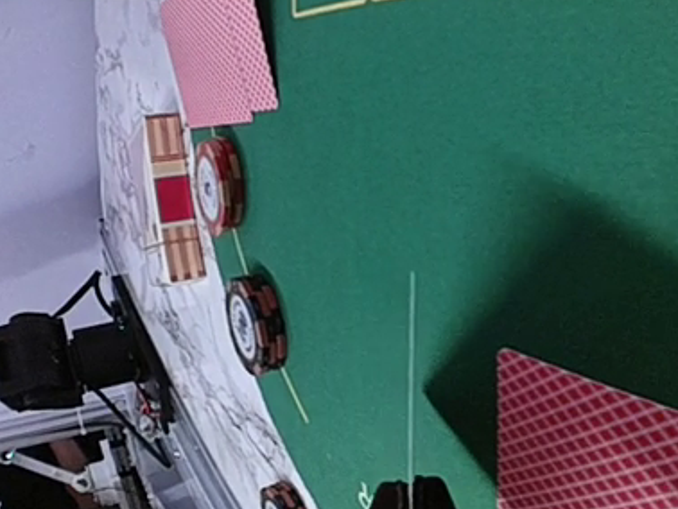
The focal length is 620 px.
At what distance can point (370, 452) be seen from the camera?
189 mm

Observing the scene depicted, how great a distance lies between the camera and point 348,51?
0.514 feet

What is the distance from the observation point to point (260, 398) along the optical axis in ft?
0.925

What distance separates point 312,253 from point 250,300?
4.4 centimetres

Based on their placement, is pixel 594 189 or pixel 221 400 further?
pixel 221 400

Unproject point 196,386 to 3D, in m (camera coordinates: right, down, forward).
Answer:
(-0.097, 0.089, 0.407)

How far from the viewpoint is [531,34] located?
10.2 cm

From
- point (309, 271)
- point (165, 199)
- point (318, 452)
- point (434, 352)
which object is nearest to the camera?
point (434, 352)

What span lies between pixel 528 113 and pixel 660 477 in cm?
7.1

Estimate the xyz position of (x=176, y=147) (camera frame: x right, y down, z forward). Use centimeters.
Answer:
(-8.7, -5.6, 32.1)

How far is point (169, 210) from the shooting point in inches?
12.54

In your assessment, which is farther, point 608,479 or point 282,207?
point 282,207

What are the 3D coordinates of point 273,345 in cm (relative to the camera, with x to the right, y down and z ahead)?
(-2.5, 3.4, 23.1)

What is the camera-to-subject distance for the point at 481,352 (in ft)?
0.435

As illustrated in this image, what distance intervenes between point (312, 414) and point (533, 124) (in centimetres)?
15.0

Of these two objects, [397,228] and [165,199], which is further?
[165,199]

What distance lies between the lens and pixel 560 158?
10.2cm

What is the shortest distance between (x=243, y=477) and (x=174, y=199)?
6.48 inches

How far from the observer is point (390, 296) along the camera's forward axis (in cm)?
16.1

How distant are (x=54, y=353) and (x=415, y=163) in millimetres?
489

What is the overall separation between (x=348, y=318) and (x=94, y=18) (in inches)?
23.93

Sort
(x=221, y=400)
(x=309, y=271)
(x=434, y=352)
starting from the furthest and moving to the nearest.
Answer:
(x=221, y=400)
(x=309, y=271)
(x=434, y=352)

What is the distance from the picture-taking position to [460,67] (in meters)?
0.120
